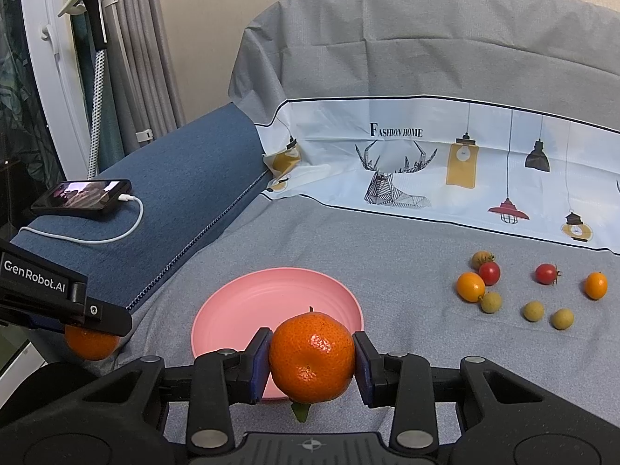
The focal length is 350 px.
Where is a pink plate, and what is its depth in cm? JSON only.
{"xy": [265, 298], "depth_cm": 44.5}
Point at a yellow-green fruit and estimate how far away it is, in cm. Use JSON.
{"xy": [561, 319], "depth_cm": 34.6}
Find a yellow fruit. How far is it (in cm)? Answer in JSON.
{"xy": [470, 288], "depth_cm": 40.5}
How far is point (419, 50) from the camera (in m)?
0.571
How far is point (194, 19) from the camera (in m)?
0.858
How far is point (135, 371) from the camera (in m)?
0.081
